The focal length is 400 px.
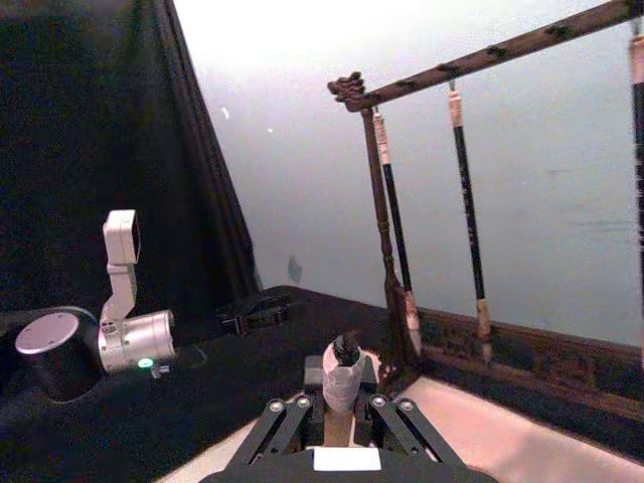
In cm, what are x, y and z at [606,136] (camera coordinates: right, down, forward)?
(28.2, -10.4, 38.6)

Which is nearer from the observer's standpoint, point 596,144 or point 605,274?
point 596,144

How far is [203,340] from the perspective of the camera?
44.4 centimetres

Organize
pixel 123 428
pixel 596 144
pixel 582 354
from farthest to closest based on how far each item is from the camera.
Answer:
pixel 123 428
pixel 596 144
pixel 582 354

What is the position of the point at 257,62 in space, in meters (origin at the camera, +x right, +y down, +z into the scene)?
(-0.128, -0.368, 0.810)

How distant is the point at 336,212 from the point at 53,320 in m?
0.487

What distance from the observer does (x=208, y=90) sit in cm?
101.3

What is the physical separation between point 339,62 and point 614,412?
0.569 meters

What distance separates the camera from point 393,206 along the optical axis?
40.6 cm

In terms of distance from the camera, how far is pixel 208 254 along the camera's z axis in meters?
1.068

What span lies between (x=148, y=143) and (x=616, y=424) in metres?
1.009

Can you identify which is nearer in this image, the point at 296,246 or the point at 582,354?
the point at 582,354

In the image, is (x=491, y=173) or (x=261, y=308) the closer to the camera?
(x=261, y=308)

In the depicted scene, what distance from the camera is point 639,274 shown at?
15.79 inches

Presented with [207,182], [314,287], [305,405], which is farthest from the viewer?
[207,182]

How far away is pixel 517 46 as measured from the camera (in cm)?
28.3

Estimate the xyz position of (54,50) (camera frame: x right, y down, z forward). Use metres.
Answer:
(-0.569, -0.411, 0.843)

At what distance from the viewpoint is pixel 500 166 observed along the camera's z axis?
0.481 m

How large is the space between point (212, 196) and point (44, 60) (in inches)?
17.93

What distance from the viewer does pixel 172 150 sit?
3.312 ft

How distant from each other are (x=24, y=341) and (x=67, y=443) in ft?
0.733

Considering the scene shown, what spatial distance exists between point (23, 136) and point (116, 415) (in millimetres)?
606

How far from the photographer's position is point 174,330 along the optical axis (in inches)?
17.40
